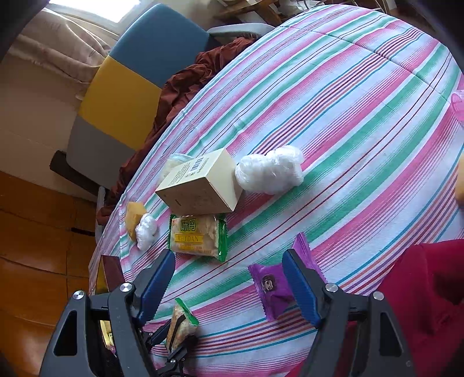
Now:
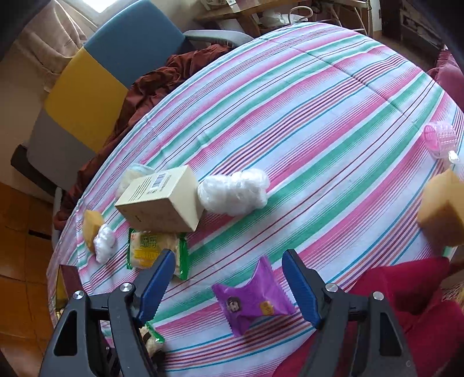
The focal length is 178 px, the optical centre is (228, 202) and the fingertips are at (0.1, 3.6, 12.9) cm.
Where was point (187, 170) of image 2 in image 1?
[224, 152]
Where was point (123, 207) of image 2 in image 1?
[162, 192]
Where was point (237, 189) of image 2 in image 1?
[272, 166]
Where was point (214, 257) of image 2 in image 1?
[252, 237]
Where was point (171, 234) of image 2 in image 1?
[210, 216]
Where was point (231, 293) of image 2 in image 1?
[266, 271]
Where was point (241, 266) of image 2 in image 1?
[279, 246]
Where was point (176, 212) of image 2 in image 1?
[214, 191]
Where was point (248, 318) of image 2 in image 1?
[283, 299]
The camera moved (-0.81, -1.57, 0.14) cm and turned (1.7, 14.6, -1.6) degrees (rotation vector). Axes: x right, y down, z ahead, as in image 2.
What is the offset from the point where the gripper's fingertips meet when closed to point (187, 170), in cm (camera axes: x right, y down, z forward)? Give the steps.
Same point in image 1: (224, 152)
Lens distortion: small
Corrected for the turn = (224, 152) rotated by (-1.7, -14.6, 1.6) degrees = (179, 155)
Parallax in y = 155 - 170 = -15 px
Pixels from centre = 155 - 202 = -47 px
Depth = (focal length * move down - pixels from centre * move ahead) / parallax = (178 * (-1.57) - (-47) * 0.14) / (-15) = (-279.46 - (-6.58)) / (-15) = -272.88 / (-15) = 18.2 cm
Right of the camera ~ -4.3 cm
Down from the camera ~ -3.4 cm
Offset = (right, down, depth) - fingertips = (-4.3, -3.4, 18.2) - (0.1, 3.6, 12.9) = (-4.4, -7.0, 5.3) cm
Between the fingers? no
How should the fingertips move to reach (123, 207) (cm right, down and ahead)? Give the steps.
Same point in image 1: (162, 192)
Lens distortion: too large to triangulate
Depth by eye ~ 18.4 cm
Right of the camera ~ -12.4 cm
Down from the camera ~ 0.6 cm
Offset = (right, down, depth) - fingertips = (-12.4, 0.6, 18.4) - (0.1, 3.6, 12.9) = (-12.5, -3.0, 5.5) cm
Between the fingers? no
